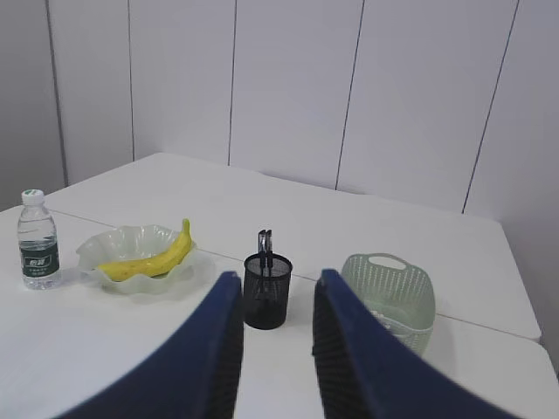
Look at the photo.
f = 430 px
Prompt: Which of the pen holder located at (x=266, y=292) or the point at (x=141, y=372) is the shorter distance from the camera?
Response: the point at (x=141, y=372)

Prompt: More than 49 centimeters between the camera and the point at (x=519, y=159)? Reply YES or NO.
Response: YES

